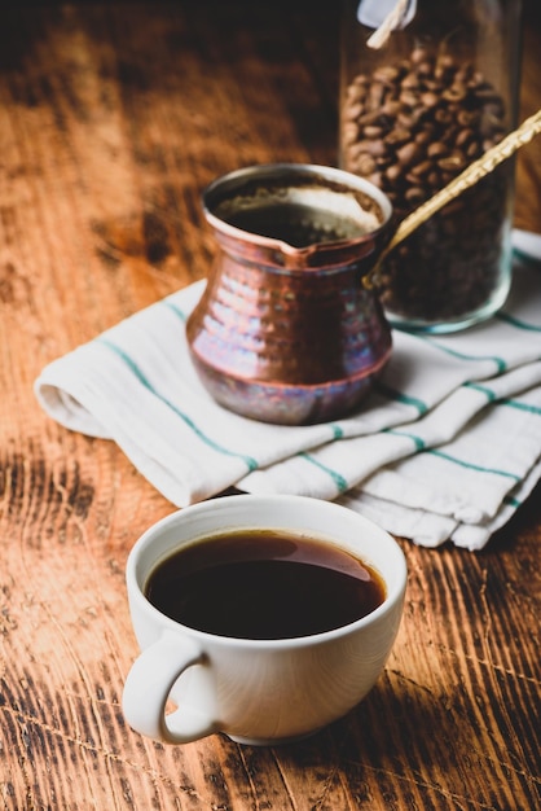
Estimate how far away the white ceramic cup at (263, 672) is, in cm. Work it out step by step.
Opposite edges: (126, 589), (406, 589)
Physical size ≈ 8.9 cm
Size in the image = 406 − 126 = 280 px
Focal length ≈ 2040 px
Depth = focal length × physical size / size in the image = 2040 × 8.9 / 280 = 64.8 cm
